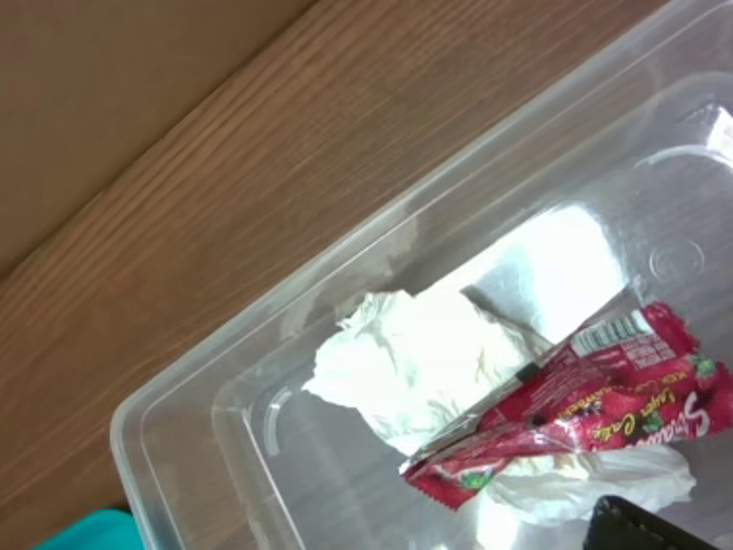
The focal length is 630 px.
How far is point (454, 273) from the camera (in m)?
0.325
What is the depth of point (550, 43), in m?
0.316
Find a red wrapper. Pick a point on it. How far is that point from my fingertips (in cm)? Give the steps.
Where the fingertips would meet: at (280, 528), depth ~ 9.5 cm
Red wrapper: at (627, 388), depth ~ 24.8 cm
Ahead = object depth - fingertip depth = 24.8 - 9.5 = 15.3 cm
Right of the fingertips ~ 13.8 cm
Down from the fingertips ~ 0.1 cm
Distance = sqrt(ahead**2 + right**2 + down**2) = sqrt(15.3**2 + 13.8**2 + 0.1**2) = 20.6 cm
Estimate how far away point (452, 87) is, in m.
0.339
